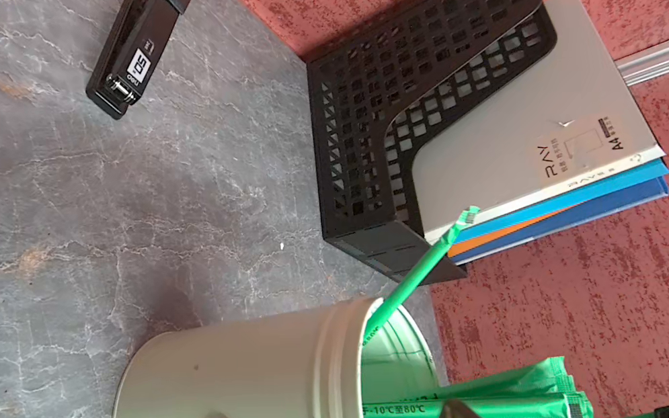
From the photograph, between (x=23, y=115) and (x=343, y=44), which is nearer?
(x=23, y=115)

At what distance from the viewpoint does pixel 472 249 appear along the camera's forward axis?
0.66 m

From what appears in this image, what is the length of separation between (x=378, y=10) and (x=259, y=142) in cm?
27.3

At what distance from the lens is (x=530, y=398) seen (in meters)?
0.27

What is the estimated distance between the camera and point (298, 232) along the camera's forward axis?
0.51 meters

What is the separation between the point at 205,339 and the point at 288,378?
2.72 inches

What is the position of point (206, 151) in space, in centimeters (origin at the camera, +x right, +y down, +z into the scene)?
(-11.7, -4.9, 39.7)

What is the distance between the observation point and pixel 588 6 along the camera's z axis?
718mm

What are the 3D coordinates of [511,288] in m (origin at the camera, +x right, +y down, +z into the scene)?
(0.274, 0.119, 0.879)

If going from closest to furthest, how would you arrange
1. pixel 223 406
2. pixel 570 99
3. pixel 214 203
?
pixel 223 406 < pixel 214 203 < pixel 570 99

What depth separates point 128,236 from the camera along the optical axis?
29.2cm

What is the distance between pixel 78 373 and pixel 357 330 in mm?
159

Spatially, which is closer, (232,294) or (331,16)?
(232,294)

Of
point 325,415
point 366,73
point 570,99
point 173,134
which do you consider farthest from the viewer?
point 366,73

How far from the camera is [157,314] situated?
30.1 cm

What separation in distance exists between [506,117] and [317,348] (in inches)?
17.73

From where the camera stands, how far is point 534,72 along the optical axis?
0.59 m

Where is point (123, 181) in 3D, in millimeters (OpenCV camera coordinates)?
(-151, -17, 299)

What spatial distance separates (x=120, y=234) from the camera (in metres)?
0.29

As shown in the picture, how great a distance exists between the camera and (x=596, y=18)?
0.75m

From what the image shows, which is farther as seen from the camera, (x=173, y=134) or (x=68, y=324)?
(x=173, y=134)

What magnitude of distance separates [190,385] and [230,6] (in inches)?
16.24

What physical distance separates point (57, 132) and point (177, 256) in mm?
124
